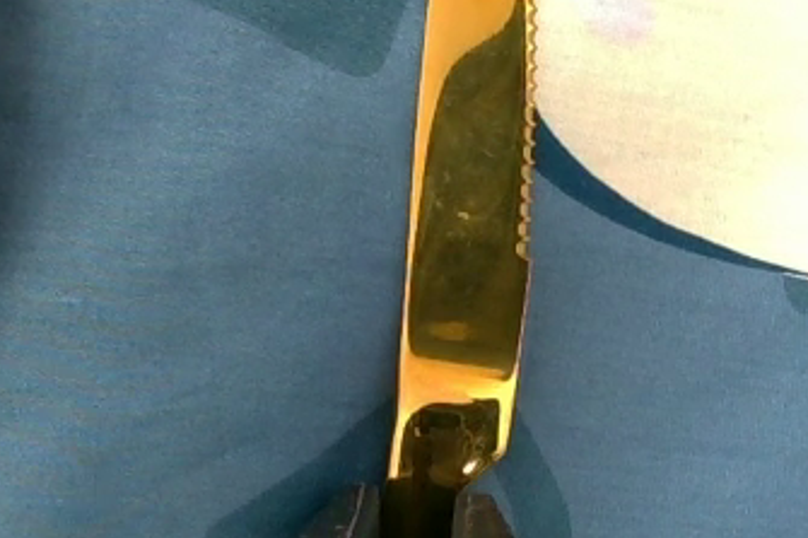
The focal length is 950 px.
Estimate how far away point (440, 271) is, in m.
0.14
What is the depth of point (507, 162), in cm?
13.7
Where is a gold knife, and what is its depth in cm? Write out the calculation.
Position in the image: (471, 184)
Edge pixels: (398, 384), (513, 394)
Span in pixels = √((513 − 398)² + (394 − 384)²) = 115 px
Real span ≈ 1.7 cm
Distance from the camera = focal length × real span / span in pixels = 950 × 1.7 / 115 = 14.0 cm
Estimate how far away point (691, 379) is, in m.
0.16
